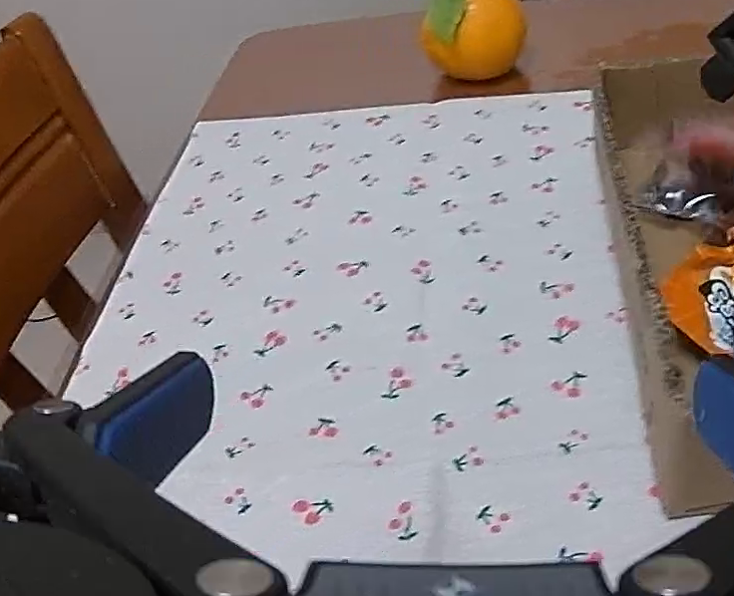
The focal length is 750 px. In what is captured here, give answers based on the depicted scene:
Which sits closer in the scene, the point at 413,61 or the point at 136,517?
the point at 136,517

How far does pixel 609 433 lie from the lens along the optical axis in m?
0.307

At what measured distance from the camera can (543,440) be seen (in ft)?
1.027

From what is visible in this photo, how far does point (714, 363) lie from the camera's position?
12.6 centimetres

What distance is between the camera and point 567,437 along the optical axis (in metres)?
0.310

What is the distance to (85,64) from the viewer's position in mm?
1466

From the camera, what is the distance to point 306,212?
0.460m

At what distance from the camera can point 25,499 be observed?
93mm

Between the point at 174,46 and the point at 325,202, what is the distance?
1107mm

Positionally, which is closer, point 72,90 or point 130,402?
point 130,402

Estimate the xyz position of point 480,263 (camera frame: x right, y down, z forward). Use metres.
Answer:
(0.061, -0.018, 0.398)

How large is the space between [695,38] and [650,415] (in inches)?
15.67

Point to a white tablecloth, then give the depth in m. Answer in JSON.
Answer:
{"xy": [383, 233], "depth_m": 0.433}

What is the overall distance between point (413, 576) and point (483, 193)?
0.390 meters

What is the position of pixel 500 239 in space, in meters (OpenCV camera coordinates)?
(0.074, -0.032, 0.409)

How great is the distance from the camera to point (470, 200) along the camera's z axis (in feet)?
1.432

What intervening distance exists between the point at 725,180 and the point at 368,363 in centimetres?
19.9

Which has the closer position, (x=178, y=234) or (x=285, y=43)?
(x=178, y=234)
